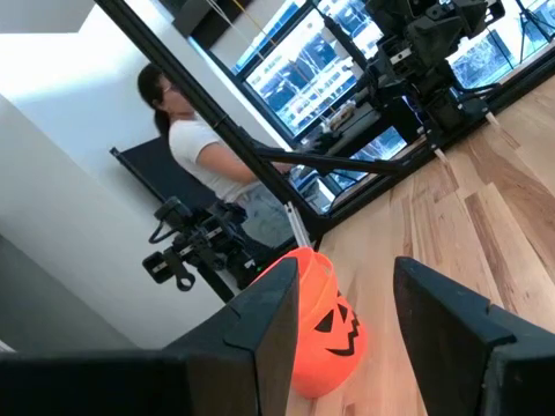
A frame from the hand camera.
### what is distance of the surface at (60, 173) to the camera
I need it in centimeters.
Approx. 253.5 centimeters

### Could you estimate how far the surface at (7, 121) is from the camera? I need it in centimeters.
Approx. 244.5 centimeters

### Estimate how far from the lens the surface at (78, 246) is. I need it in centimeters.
Approx. 277.5 centimeters

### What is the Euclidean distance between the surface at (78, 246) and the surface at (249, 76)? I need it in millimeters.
Approx. 1996 millimeters

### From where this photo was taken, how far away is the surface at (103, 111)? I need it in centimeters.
Approx. 269.8 centimeters

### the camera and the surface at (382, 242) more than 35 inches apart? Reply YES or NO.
NO

